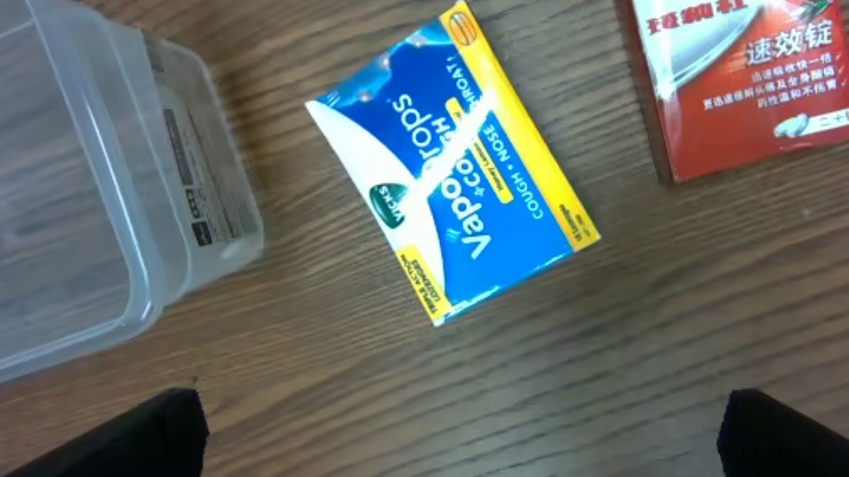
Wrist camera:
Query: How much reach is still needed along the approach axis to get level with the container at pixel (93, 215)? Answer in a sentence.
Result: I'd say 195 mm.
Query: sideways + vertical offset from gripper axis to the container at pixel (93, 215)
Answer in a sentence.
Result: The in-plane displacement from the gripper axis to the container at pixel (93, 215) amounts to 198 mm to the left and 48 mm down.
